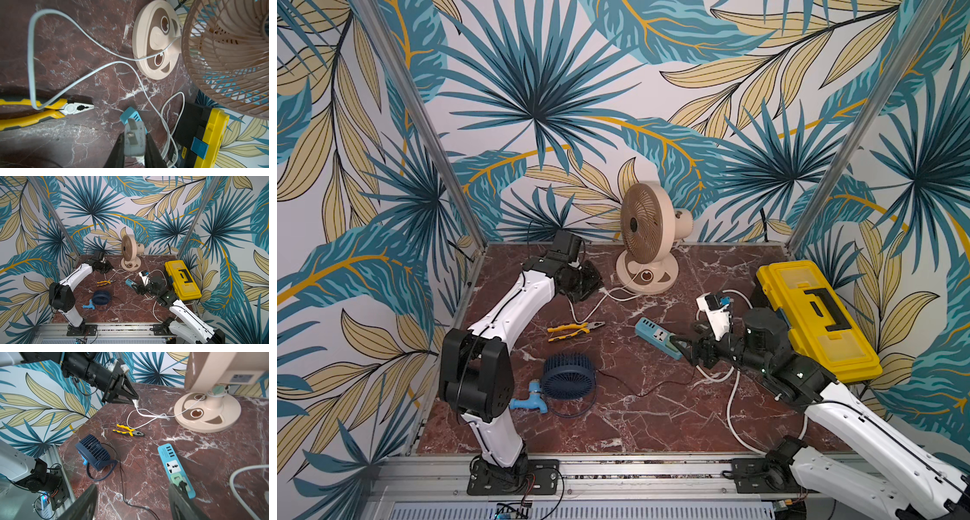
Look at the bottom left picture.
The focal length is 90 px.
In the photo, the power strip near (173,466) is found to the right of the gripper.
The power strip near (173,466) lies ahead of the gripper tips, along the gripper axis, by 6.2 in.
